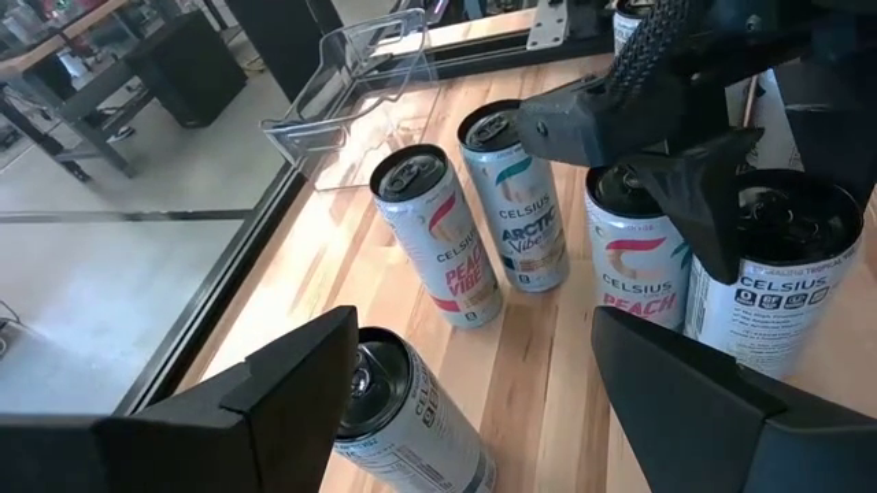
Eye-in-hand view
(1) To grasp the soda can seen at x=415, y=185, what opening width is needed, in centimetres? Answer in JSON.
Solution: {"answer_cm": 5.1}
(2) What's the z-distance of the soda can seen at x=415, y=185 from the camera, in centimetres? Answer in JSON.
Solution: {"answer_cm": 28.0}
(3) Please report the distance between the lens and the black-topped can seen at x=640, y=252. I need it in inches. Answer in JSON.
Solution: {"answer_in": 8.6}
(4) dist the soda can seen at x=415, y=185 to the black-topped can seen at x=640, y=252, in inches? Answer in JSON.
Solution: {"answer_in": 5.4}
